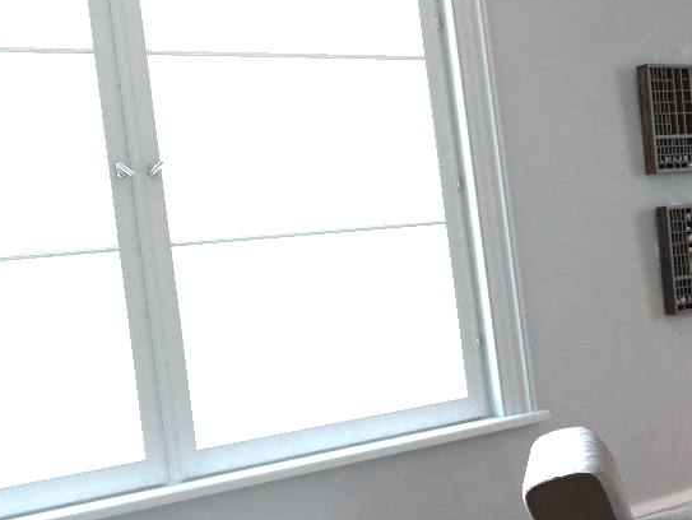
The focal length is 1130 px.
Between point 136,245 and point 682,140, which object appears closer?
point 136,245

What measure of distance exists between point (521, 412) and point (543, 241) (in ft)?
2.01

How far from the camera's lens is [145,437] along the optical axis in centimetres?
323

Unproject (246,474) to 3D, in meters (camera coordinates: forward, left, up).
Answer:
(3.26, 0.28, -0.62)

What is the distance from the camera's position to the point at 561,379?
13.0ft

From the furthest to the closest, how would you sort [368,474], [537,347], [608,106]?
[608,106] → [537,347] → [368,474]

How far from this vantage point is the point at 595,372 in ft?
13.2

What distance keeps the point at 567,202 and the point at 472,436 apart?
959mm

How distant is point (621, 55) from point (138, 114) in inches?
75.3

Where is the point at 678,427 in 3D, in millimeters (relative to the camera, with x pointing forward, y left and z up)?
(4211, -1270, -641)

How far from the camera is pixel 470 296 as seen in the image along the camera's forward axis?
12.6 feet

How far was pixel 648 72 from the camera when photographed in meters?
4.20

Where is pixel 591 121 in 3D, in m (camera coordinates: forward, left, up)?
(4.14, -0.91, 0.51)

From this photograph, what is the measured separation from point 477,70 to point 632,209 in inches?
33.4

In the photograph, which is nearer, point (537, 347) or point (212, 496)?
point (212, 496)

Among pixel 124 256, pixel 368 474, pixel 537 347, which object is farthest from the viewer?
pixel 537 347

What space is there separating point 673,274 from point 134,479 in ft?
7.02

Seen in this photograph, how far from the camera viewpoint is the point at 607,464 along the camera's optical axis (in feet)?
8.77

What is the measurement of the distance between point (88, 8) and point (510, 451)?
194 centimetres

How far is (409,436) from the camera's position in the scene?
3.61 metres

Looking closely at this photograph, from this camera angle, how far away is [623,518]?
2.45 meters

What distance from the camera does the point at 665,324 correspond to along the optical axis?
423 cm

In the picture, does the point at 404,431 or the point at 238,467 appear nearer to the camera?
the point at 238,467
